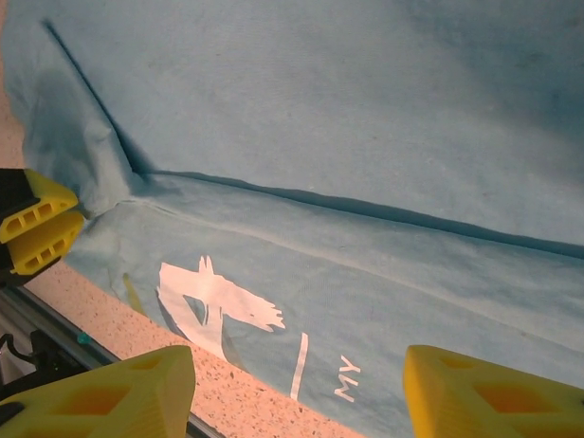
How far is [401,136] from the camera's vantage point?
16.7 cm

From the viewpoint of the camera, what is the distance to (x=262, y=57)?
7.98 inches

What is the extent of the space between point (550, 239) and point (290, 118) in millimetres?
131

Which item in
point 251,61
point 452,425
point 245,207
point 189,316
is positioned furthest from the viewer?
point 189,316

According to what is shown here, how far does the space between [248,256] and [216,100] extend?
99mm

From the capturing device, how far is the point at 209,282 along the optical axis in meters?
0.26

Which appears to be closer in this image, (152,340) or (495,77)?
(495,77)

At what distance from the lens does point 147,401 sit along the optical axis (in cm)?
6.6

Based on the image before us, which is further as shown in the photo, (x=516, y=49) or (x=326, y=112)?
(x=326, y=112)

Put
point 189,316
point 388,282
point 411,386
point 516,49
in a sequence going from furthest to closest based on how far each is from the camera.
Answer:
1. point 189,316
2. point 388,282
3. point 516,49
4. point 411,386

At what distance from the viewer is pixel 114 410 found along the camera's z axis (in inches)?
2.39

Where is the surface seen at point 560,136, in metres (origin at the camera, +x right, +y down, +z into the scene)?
(0.097, -0.030, 0.133)

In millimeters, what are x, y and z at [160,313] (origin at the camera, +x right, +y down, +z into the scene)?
(-104, 75, 292)

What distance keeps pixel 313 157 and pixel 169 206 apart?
13.1 centimetres

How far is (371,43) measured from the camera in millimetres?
167

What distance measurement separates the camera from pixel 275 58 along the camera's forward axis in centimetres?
19.8

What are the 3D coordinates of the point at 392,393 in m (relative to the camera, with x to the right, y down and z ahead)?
(0.054, 0.094, 0.196)

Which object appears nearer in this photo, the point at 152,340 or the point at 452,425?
the point at 452,425

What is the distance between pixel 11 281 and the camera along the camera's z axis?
276mm

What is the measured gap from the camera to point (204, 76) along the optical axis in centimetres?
23.1

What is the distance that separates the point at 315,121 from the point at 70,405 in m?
0.16

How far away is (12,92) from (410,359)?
492 millimetres

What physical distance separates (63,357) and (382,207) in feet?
1.53
